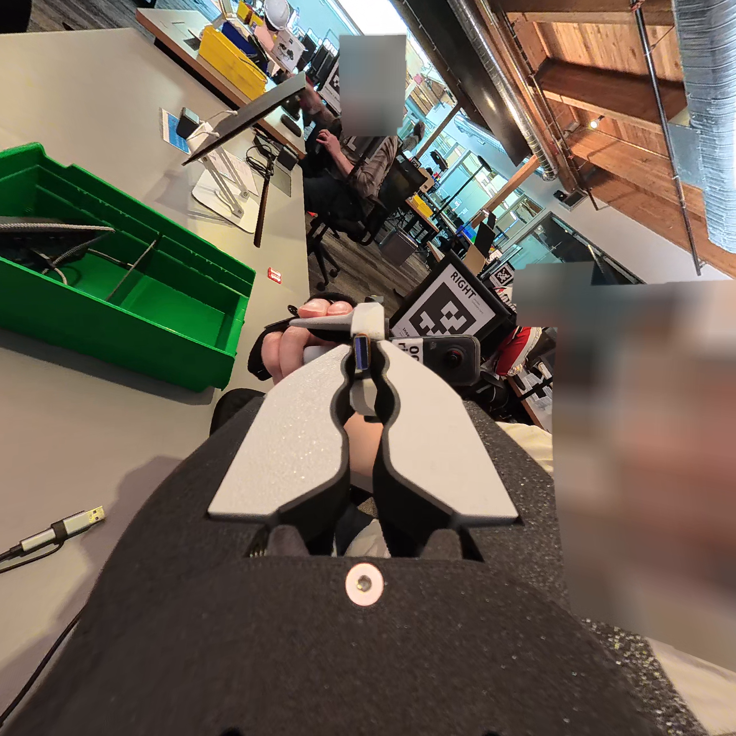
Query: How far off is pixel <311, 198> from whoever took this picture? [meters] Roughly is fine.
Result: 1.8 metres
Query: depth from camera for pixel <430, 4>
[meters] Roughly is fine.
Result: 4.5 metres
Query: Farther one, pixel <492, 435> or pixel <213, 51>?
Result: Pixel <213, 51>
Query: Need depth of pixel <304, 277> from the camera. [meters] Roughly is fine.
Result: 0.9 metres
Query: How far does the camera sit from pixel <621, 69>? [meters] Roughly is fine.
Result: 3.9 metres
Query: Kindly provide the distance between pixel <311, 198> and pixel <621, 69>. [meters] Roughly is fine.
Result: 5.0 metres
